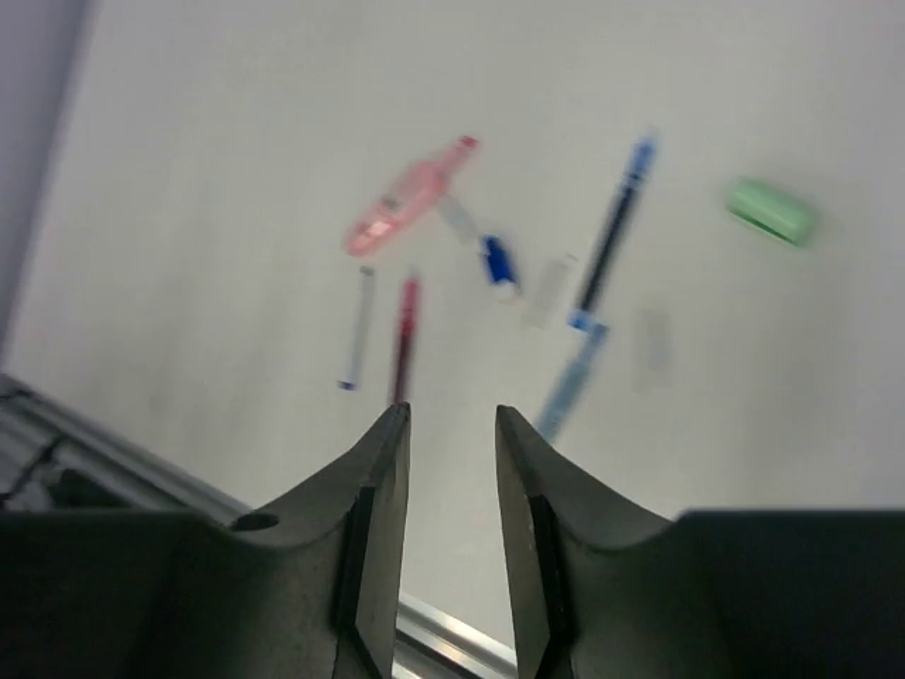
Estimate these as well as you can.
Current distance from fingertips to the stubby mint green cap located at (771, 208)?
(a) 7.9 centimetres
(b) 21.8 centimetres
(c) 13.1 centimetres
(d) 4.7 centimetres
b
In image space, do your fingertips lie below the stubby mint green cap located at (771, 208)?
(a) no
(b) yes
b
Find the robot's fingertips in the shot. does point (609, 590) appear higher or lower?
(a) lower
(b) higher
a
